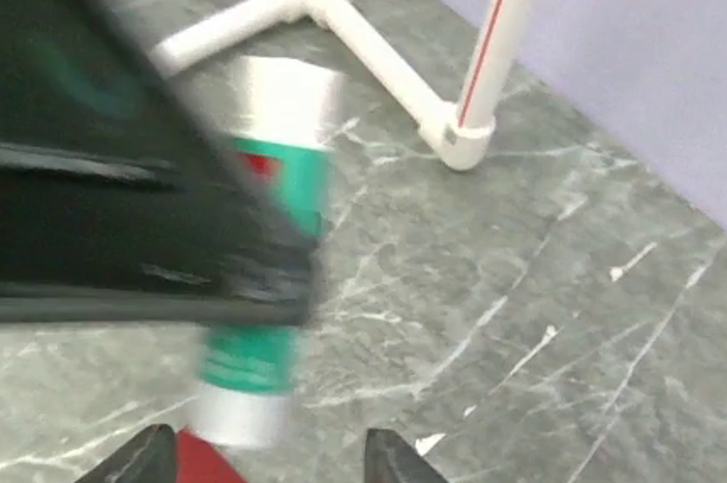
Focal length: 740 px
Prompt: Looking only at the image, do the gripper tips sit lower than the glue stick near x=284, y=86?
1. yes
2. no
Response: 1

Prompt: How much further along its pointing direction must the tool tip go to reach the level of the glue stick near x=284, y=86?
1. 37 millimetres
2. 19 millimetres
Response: 1

